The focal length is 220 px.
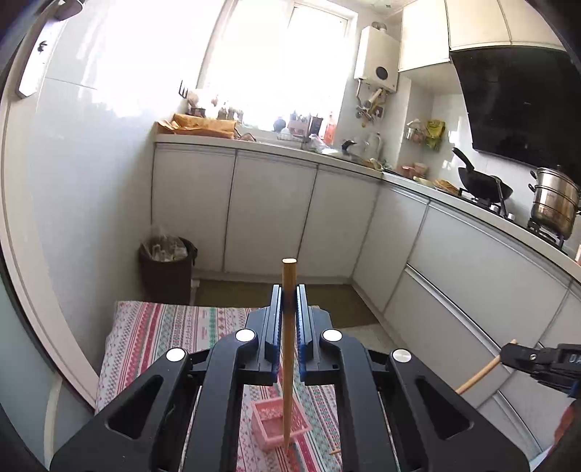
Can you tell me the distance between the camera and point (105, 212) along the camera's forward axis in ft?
1.654

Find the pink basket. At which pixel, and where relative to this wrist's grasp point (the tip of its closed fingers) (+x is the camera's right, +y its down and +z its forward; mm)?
[277, 421], offset (-23, 279, 155)

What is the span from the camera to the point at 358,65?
1287 millimetres

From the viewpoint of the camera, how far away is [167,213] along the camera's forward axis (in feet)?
3.205

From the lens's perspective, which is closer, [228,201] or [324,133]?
[228,201]

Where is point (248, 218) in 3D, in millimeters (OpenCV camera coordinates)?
(-210, -93, 1093)

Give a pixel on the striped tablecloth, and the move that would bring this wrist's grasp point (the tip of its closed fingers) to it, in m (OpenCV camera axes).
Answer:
[163, 338], offset (-0.308, 0.210, 0.310)

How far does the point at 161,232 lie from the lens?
0.965 meters

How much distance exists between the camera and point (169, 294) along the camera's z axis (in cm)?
88.0

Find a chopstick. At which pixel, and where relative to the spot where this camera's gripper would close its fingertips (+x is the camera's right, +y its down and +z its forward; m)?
(289,349), offset (-0.001, 0.034, -0.004)

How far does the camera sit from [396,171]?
4.738ft

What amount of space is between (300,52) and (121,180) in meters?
1.632

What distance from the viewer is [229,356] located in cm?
6.6

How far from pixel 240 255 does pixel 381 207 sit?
32.17 inches

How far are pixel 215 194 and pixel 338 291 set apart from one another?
0.932 m

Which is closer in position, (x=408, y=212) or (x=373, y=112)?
(x=408, y=212)

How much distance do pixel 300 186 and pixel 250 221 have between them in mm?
303

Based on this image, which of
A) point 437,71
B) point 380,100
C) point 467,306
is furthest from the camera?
point 380,100

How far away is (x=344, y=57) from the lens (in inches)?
53.65

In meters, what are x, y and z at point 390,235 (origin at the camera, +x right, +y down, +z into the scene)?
(0.523, -0.010, 1.102)
